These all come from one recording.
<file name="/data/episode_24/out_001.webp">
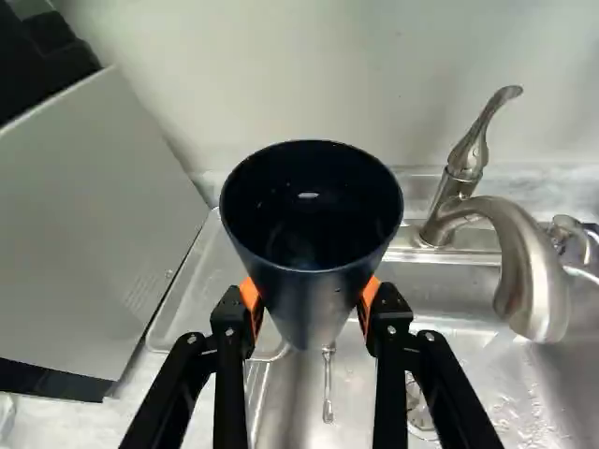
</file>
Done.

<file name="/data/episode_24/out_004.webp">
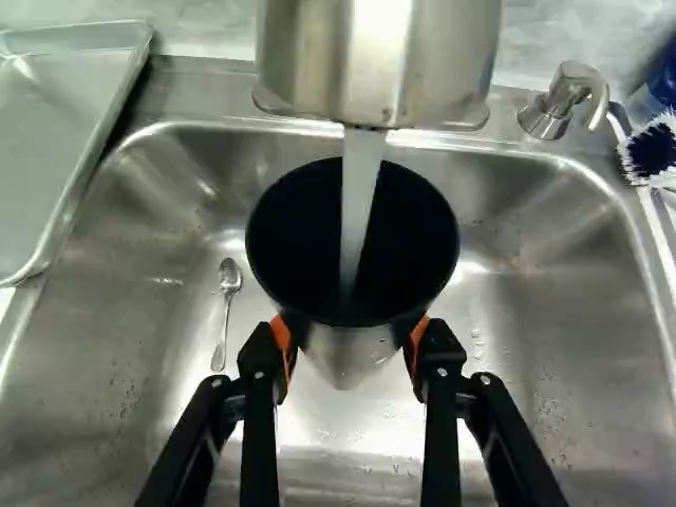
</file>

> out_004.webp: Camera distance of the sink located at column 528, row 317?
0.372 meters
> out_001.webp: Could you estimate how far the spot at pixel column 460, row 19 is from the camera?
0.268 meters
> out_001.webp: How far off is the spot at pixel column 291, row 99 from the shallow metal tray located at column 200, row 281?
0.370 meters
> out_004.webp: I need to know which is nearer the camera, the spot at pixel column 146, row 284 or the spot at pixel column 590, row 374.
the spot at pixel column 590, row 374
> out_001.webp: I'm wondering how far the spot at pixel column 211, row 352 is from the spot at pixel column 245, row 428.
0.045 meters
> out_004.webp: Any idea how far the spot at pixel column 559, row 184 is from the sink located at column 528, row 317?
0.195 meters
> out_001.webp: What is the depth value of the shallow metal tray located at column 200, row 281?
0.436 meters
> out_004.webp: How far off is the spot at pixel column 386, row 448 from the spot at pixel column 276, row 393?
0.291 meters
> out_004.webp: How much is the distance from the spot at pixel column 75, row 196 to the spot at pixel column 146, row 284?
0.131 meters
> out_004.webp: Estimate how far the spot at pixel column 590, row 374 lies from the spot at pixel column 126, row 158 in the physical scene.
0.540 meters
